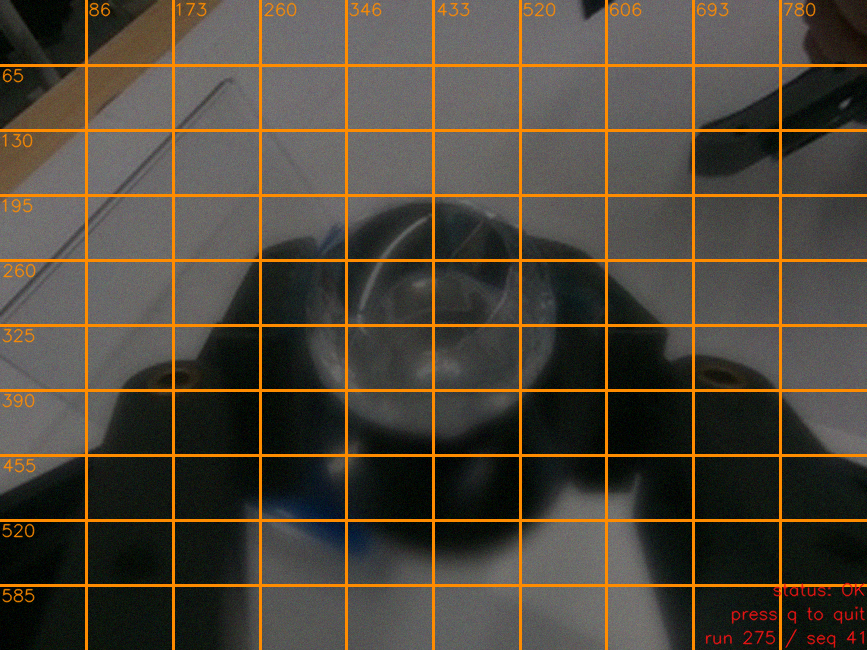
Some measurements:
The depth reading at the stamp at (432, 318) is 0.100 m.
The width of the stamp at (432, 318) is 0.034 m.
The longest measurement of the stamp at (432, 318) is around 0.064 m.
